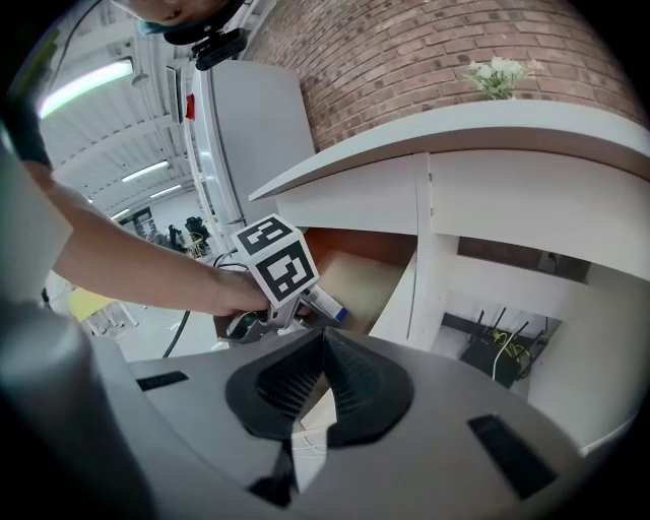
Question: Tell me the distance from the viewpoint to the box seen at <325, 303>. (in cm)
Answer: around 28.1 cm

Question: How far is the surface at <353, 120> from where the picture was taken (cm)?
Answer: around 61.0 cm

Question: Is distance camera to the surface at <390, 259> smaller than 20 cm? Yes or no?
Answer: no

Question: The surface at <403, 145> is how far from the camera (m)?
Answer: around 0.079 m

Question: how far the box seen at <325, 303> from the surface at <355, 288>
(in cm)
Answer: around 7.8 cm

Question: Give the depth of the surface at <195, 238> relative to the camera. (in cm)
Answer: around 325.3 cm

